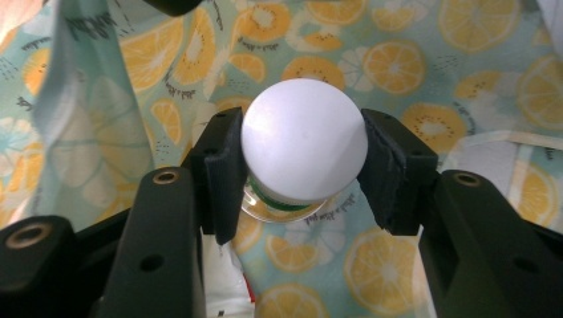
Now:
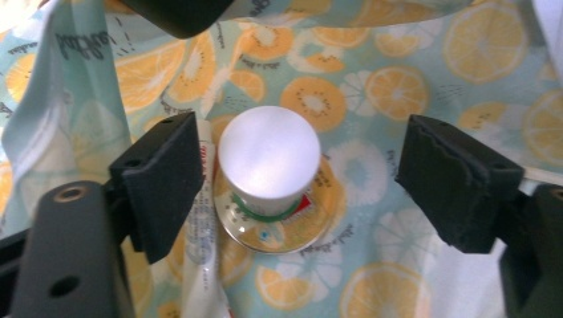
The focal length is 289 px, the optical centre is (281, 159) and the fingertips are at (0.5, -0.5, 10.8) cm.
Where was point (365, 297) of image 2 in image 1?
[367, 258]
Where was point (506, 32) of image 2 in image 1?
out of view
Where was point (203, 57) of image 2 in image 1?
[204, 40]
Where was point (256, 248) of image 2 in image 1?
[265, 218]
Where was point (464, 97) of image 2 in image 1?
[459, 67]
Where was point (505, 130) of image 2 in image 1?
[500, 98]
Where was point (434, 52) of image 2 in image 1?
[430, 24]
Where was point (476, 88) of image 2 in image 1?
[470, 57]
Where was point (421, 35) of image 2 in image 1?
[417, 7]
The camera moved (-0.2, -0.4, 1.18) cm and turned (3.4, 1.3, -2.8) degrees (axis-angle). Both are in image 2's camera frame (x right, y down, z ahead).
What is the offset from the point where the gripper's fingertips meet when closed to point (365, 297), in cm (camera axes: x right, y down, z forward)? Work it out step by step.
Same point in image 1: (367, 258)
Lens distortion: small
Without the rotation = (367, 258) rotated by (-3.4, -1.3, 2.8) degrees = (356, 281)
Parallax in y = 281 − 297 = -16 px
Pixels from centre = 281 − 159 = 122 px
Depth = (focal length × move down − pixels from centre × move ahead) ÷ parallax = (289 × (-0.4) − 122 × 1.18) ÷ (-16) = (-115.6 − 143.96) ÷ (-16) = -259.56 ÷ (-16) = 16.2 cm
Right of the camera = (x − centre x) × depth ÷ focal length = (365 − 281) × 16.2 ÷ 289 = 4.7 cm
Down from the camera = (y − centre y) × depth ÷ focal length = (297 − 159) × 16.2 ÷ 289 = 7.7 cm
From the fingertips = (right, down, depth) − fingertips = (4.7, 7.7, 16.2) − (0.5, -0.5, 10.8) = (4.2, 8.2, 5.4) cm
Between the fingers? no
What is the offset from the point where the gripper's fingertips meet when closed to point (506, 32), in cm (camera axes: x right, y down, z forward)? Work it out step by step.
Same point in image 1: out of view, so can't triangulate
Estimated depth ≈ 18.4 cm
Right of the camera ≈ 14.5 cm
Down from the camera ≈ -8.2 cm
From the fingertips = (right, down, depth) − fingertips = (14.5, -8.2, 18.4) − (0.5, -0.5, 10.8) = (14.0, -7.7, 7.6) cm
Between the fingers? no
